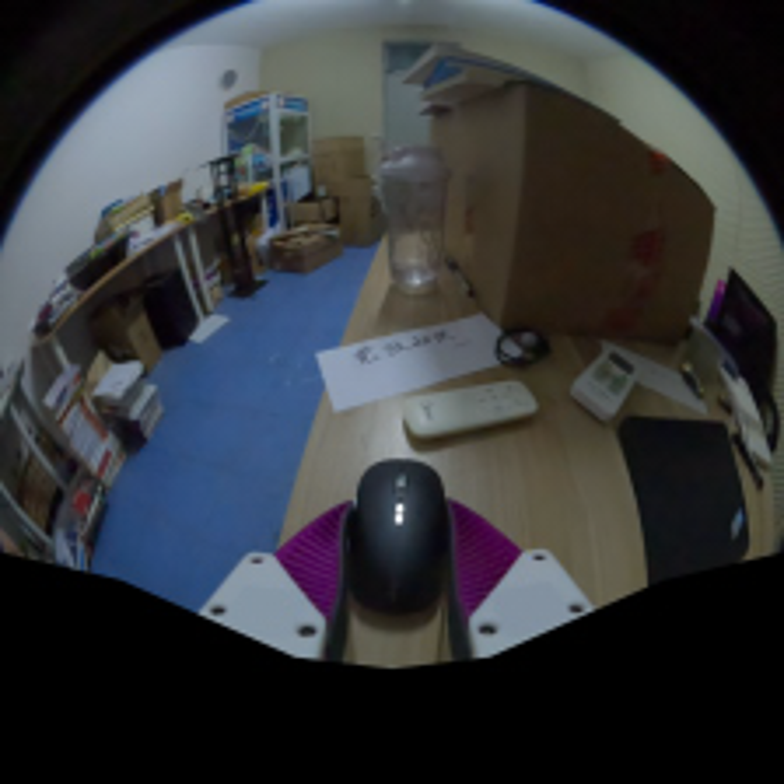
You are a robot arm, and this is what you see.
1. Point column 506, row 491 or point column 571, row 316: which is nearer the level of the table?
point column 506, row 491
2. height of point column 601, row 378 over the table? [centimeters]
1.8 centimetres
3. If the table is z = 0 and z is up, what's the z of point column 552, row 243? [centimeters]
12.3 centimetres
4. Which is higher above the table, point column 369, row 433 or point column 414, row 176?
point column 414, row 176
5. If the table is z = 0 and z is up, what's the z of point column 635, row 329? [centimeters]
2.4 centimetres
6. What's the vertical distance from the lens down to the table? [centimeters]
19.7 centimetres
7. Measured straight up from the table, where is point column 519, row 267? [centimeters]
8.8 centimetres
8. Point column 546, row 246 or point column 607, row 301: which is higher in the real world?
point column 546, row 246
